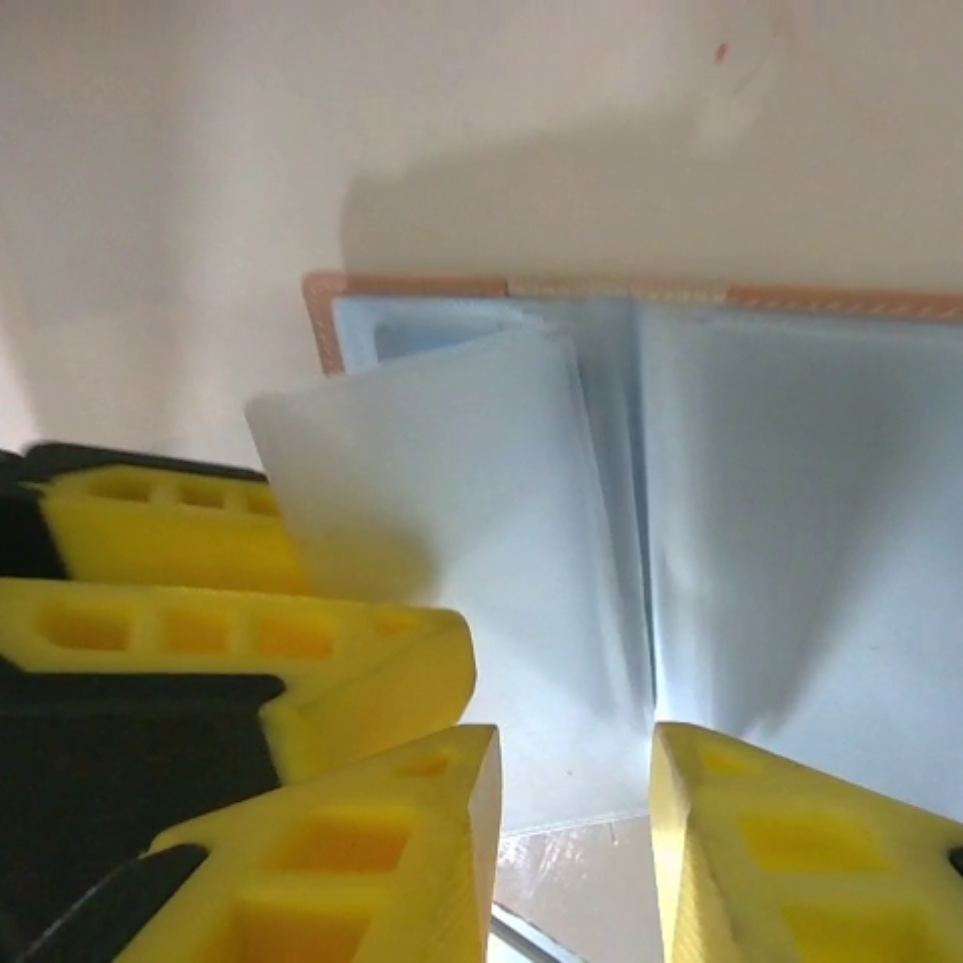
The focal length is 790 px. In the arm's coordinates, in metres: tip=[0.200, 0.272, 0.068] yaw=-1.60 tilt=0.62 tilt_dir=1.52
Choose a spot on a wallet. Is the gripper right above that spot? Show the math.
Wallet: pixel (843, 530)
Spot straight below the gripper: (743, 587)
Error right in the image: about 0.014 m
Error up in the image: about 0.015 m
Image right, in the arm's axes = (cos(yaw), sin(yaw)) = (cos(-1.60), sin(-1.60)) = (-0.029, -1.000)
Image up, in the arm's axes = (-sin(yaw), cos(yaw)) = (1.000, -0.029)
Move = error right * image right + error up * image up = 0.014 * (-0.029, -1.000) + 0.015 * (1.000, -0.029) = (0.015, -0.014) m
Goal = tip + move = (0.200, 0.272) + (0.015, -0.014) = (0.215, 0.258) m
Length of the move = sqrt(0.015^2 + (-0.014)^2) = 0.021 m
Lined up (within 0.02 m)? 0.021 >= 0.02, so no
